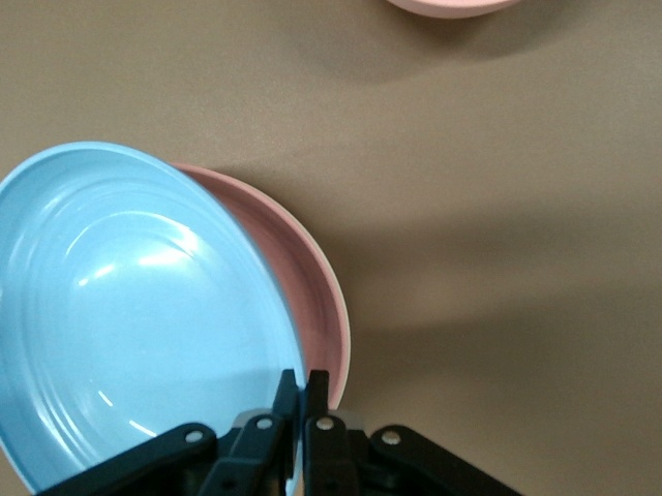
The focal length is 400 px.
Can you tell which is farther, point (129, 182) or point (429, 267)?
point (429, 267)

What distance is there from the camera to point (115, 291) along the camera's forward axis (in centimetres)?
16.5

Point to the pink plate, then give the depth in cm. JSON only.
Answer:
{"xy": [322, 289], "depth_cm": 22.6}

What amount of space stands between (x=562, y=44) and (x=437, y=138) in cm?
8.1

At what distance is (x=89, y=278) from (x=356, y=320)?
0.475 ft

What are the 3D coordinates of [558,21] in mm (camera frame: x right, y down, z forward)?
(120, -122, 212)

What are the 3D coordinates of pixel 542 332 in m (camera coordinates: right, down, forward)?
(0.124, 0.049, 0.236)

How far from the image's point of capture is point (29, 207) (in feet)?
0.503

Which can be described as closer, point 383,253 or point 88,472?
point 88,472

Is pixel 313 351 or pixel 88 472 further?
pixel 313 351

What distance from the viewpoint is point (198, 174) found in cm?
22.1

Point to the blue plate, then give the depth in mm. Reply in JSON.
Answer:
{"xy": [133, 311], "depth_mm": 165}

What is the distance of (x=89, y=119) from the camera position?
0.244m

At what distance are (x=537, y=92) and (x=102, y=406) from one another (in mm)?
267

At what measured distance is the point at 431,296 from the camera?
240mm

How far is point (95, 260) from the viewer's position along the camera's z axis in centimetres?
16.3

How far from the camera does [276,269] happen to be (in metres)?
0.231

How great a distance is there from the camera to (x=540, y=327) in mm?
236

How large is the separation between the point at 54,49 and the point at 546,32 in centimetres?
28.5
